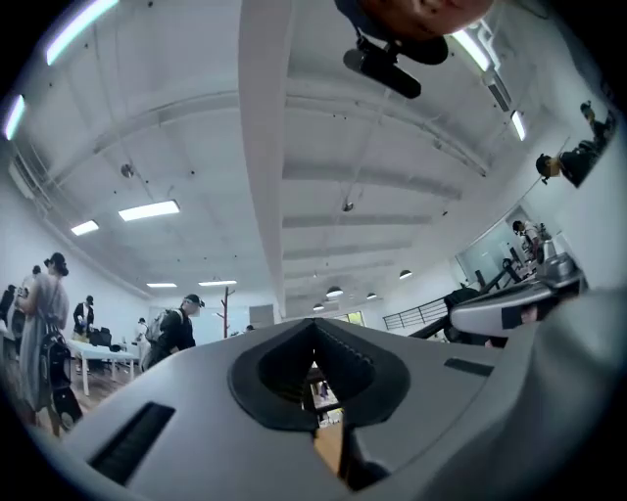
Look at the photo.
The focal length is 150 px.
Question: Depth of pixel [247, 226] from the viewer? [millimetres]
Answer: Looks like 3551mm.

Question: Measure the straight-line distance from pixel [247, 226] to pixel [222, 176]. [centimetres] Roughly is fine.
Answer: Just about 147cm.

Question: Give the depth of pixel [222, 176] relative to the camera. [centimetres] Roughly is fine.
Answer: It's about 228cm away.

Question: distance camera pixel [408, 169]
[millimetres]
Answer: Maybe 2789mm.

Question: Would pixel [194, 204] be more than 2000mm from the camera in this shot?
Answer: yes

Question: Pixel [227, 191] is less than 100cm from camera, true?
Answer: no

